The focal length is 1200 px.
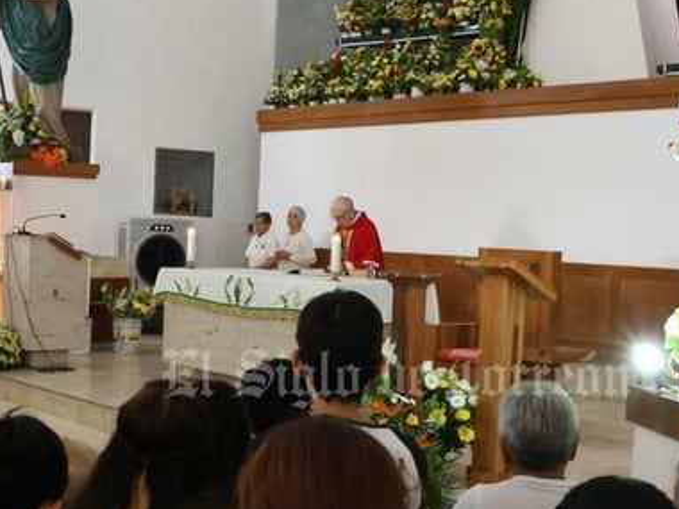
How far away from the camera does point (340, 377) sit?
2648 millimetres

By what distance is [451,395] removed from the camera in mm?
5812

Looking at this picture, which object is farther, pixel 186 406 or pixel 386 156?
pixel 386 156

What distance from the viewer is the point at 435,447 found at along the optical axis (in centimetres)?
556

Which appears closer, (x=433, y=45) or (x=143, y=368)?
(x=143, y=368)

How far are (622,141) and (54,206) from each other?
15.8ft

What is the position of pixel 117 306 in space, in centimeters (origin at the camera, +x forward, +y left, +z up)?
(1047, 196, -46)

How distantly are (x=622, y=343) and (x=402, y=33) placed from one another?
4.37m

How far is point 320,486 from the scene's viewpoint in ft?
4.26

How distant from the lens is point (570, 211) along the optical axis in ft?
34.1

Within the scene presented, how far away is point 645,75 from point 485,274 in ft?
15.4

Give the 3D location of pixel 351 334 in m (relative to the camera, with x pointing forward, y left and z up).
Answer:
(2.70, -0.03, -0.18)

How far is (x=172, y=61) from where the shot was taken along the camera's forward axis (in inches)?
525

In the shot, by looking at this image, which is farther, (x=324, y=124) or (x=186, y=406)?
(x=324, y=124)

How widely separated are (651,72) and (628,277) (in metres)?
1.90

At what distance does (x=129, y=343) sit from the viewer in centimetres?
1090

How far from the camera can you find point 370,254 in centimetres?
973

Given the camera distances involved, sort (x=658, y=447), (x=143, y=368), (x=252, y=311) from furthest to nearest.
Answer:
(x=143, y=368)
(x=252, y=311)
(x=658, y=447)

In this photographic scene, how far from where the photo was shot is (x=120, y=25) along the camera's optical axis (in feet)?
42.5

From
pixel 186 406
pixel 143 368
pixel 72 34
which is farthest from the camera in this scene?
pixel 72 34

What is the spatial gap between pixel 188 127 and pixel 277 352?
5842 millimetres

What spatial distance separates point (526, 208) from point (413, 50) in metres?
2.43

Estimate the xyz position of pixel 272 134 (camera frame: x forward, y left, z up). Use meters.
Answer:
(13.41, 0.75, 1.34)
